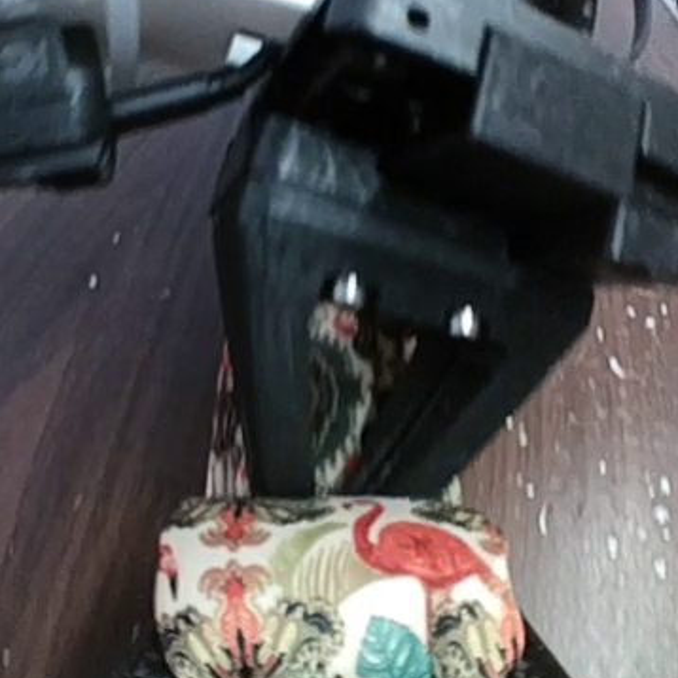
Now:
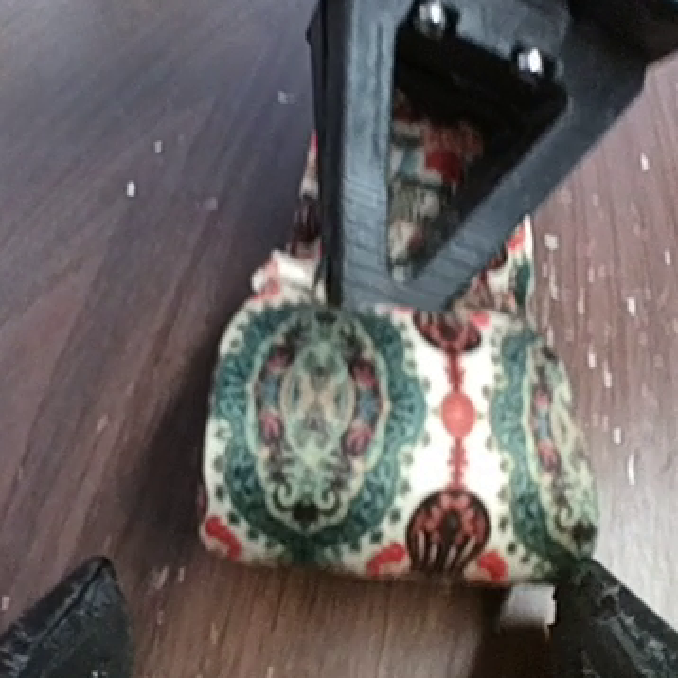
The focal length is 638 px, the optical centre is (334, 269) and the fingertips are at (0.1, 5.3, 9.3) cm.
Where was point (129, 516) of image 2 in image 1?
[105, 579]
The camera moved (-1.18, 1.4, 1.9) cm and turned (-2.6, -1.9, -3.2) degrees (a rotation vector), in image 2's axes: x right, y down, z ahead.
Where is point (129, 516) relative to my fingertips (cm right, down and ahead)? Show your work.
Match in image 1: (105, 579)
Lens distortion: too large to triangulate
Depth ≈ 11.0 cm
Right of the camera ≈ -3.9 cm
Down from the camera ≈ 4.6 cm
Offset = (right, down, depth) − fingertips = (-3.9, 4.6, 11.0) − (0.1, 5.3, 9.3) = (-4.0, -0.7, 1.7) cm
Would the fingertips close on that exact spot? no
